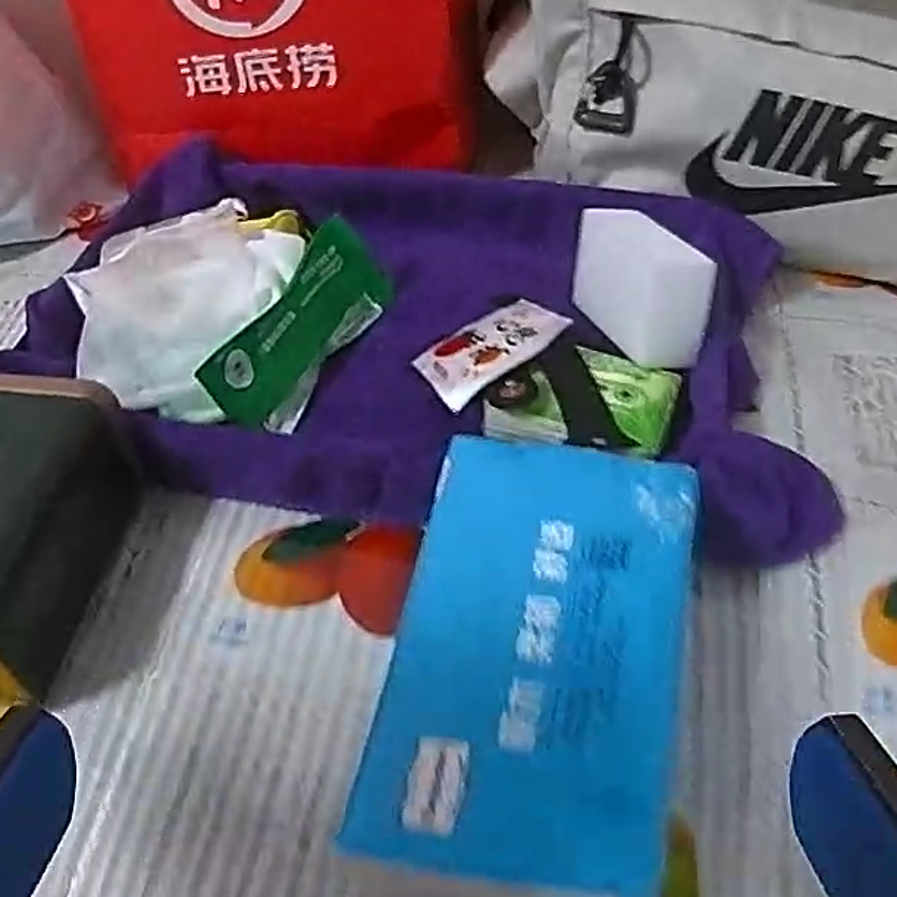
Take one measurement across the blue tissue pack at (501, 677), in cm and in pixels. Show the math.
True size ≈ 8.4 cm
Endpoints: (394, 655), (678, 714)
Size in the image = √((678 - 394)² + (714 - 655)²) = 290 px
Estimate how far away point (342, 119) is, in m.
0.496
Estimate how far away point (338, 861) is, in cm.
22.7
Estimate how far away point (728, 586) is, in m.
0.333
